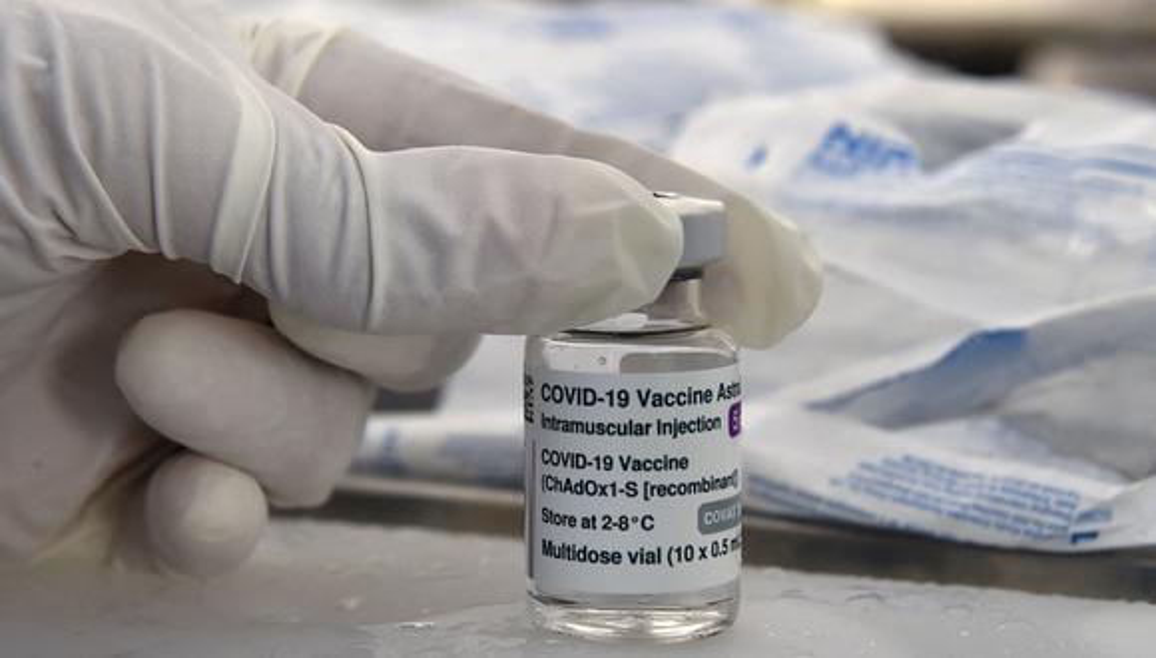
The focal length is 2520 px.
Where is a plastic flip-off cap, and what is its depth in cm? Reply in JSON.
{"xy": [698, 228], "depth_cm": 26.7}
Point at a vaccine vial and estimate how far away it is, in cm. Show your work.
Pixel: (636, 461)
Opposite edges: (616, 637), (668, 194)
Apparent span = √((668 − 616)² + (637 − 194)²) = 446 px
Actual span ≈ 4.7 cm
Distance = focal length × actual span / apparent span = 2520 × 4.7 / 446 = 26.6 cm
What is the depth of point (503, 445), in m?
0.36
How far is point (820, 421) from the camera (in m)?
0.35
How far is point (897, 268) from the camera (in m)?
0.36
